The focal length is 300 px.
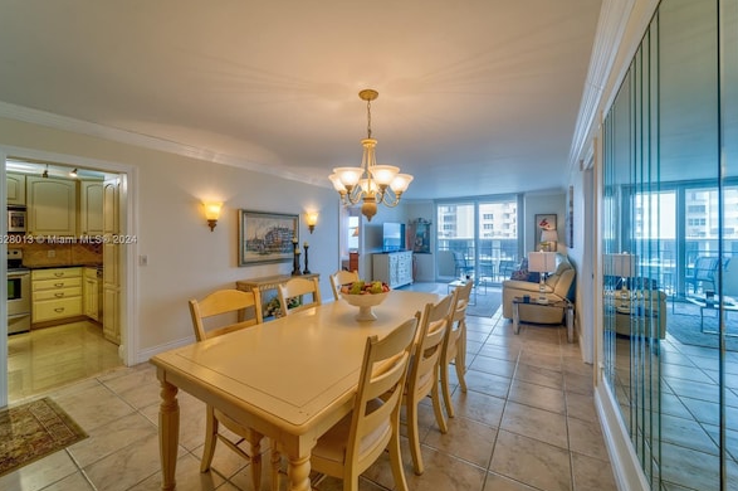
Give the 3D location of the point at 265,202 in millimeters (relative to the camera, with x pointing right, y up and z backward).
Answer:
(-1533, 656, -4484)

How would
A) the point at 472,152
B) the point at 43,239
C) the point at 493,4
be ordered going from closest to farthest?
the point at 493,4, the point at 472,152, the point at 43,239

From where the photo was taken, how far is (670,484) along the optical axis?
42.5 inches

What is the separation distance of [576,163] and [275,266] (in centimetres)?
446

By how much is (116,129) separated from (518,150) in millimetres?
4436

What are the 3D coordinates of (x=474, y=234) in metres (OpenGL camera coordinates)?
(2.94, 0.31, -8.13)

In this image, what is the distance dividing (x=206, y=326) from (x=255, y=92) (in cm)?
303

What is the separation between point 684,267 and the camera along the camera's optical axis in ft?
3.18

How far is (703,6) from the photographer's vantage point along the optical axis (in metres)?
0.80

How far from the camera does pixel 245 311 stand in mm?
4548

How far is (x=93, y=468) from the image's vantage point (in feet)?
6.07

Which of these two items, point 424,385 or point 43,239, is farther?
point 43,239

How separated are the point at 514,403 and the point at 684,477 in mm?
1492

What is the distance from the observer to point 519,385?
105 inches

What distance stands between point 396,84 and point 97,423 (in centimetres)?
328

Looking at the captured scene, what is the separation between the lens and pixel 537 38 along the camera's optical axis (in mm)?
1570

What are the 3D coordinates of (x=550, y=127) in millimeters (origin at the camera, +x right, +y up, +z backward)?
(1814, 1179, -2888)

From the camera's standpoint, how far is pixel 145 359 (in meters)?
3.28

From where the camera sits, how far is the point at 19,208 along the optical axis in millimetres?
4285

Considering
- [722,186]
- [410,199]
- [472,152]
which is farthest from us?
[410,199]

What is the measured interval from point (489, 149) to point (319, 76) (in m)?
2.47

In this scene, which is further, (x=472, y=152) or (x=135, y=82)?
(x=472, y=152)

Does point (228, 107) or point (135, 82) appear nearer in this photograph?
point (135, 82)
